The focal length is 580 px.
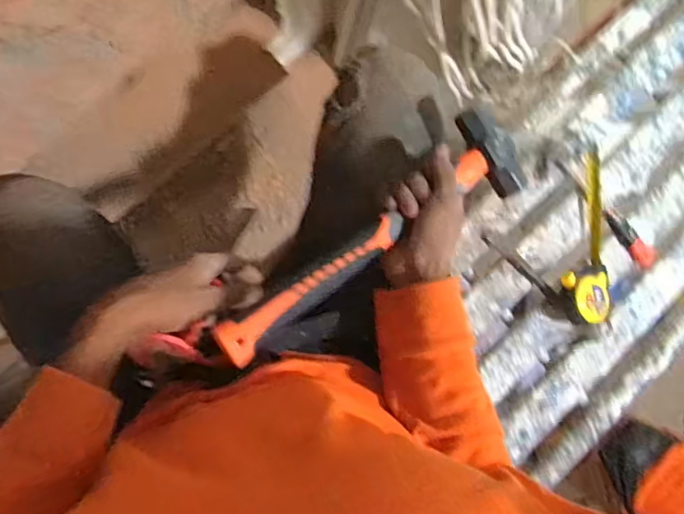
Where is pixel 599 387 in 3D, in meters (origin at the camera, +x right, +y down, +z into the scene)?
(0.436, 0.220, 0.952)

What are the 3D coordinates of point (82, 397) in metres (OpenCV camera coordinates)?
(-0.195, 0.105, 0.464)

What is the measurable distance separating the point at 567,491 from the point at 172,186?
1.309 metres

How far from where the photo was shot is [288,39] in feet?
2.969

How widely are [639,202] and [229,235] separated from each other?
729 millimetres

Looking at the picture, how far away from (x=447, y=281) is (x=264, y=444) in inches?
9.83

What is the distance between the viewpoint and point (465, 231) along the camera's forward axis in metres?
0.951

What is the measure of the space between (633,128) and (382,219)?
0.655 metres

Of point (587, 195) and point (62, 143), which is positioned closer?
point (62, 143)

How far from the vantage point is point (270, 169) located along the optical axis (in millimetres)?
1051

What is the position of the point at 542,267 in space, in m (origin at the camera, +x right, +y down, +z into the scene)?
(0.339, 0.017, 0.950)

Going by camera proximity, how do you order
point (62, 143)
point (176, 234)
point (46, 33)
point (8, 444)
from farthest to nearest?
point (176, 234)
point (62, 143)
point (46, 33)
point (8, 444)

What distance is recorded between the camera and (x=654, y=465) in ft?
5.393

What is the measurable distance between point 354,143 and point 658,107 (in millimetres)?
667

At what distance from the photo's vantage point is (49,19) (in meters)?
0.633

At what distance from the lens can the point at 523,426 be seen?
0.931m

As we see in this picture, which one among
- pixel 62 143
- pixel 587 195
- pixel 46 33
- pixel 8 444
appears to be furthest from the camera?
pixel 587 195

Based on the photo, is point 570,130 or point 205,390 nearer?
point 205,390

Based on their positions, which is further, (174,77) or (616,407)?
(616,407)

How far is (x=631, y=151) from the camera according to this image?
961 mm

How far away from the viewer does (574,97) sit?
0.969 m

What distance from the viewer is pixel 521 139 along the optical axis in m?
0.928

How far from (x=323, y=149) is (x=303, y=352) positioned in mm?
235
